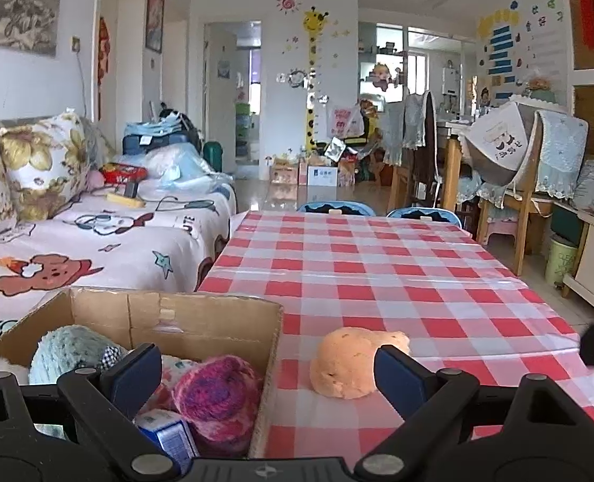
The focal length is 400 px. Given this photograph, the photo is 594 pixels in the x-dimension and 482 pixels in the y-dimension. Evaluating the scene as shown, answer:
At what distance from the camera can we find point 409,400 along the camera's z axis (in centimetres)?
10.6

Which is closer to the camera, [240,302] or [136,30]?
[240,302]

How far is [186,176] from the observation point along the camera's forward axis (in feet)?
5.44

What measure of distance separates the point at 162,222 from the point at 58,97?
3.174 feet

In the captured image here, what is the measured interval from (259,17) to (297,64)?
65.3 centimetres

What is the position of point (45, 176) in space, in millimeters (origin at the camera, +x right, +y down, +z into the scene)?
(-756, -205, 1017)

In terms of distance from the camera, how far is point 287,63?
376.5 centimetres

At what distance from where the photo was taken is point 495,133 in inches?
67.19

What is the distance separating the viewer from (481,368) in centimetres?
37.4

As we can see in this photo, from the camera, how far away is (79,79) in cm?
166.0

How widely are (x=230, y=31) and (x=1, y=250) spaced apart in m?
3.92

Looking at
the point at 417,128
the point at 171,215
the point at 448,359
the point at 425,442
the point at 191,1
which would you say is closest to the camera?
the point at 425,442

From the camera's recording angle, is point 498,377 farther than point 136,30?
No

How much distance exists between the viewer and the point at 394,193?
2727 mm

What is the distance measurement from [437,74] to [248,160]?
2467mm

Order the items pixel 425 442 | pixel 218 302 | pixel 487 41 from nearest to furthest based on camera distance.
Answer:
pixel 425 442 < pixel 218 302 < pixel 487 41

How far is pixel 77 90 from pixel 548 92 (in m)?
2.57

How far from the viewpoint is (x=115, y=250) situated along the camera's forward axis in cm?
91.4

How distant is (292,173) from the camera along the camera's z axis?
3.89m

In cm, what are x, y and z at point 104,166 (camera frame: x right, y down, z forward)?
(-85.3, -34.1, 160.4)

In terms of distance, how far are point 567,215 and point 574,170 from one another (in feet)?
0.80

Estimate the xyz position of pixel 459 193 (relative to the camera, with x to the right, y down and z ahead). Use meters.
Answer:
(0.909, -0.271, 2.074)
